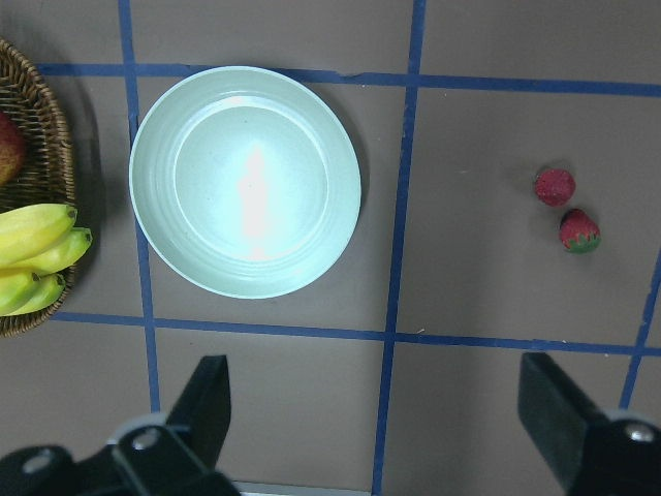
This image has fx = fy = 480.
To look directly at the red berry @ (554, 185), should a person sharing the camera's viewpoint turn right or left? Right.
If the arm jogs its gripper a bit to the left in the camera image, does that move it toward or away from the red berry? Away from.
